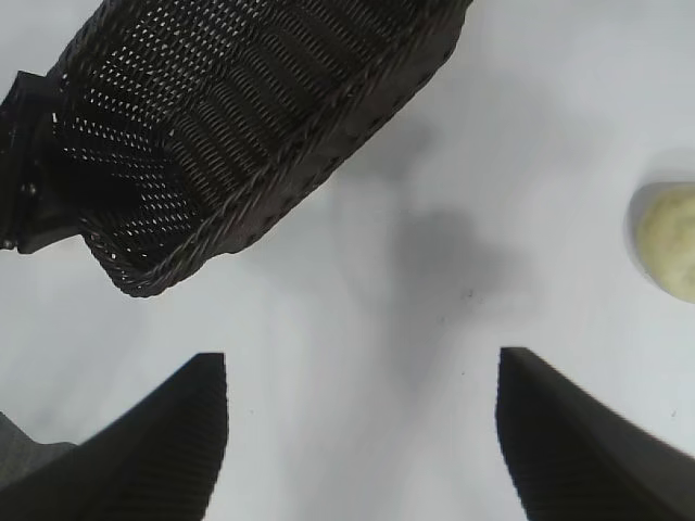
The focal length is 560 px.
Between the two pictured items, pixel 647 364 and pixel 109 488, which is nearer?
pixel 109 488

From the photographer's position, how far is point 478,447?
29.6 centimetres

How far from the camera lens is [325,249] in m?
0.351

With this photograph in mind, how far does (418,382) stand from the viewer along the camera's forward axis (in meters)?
0.315

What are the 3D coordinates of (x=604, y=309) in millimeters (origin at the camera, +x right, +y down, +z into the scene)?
(126, 31, 279)

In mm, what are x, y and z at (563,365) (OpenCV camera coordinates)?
(106, 59, 281)

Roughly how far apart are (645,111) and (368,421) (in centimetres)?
22.3

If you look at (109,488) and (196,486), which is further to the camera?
(196,486)

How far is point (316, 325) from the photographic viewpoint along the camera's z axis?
1.130ft

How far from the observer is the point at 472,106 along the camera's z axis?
1.062 feet

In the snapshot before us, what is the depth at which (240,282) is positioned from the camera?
1.211 ft

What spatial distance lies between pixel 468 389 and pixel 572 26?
207 mm

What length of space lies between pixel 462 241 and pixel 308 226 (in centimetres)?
9.9

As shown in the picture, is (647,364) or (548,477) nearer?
(548,477)

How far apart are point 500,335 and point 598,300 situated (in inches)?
2.06

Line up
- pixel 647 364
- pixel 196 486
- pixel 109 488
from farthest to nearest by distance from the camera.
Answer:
pixel 647 364
pixel 196 486
pixel 109 488

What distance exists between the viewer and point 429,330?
31.7 cm

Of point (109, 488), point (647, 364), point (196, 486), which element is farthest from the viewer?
point (647, 364)

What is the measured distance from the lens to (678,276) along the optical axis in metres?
0.228

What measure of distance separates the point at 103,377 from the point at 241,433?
11.8cm

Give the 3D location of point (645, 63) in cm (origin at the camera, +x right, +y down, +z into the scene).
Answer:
(15.3, -9.7, 29.3)

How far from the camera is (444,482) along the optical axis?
0.299 metres

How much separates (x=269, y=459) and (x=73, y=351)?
0.177 m
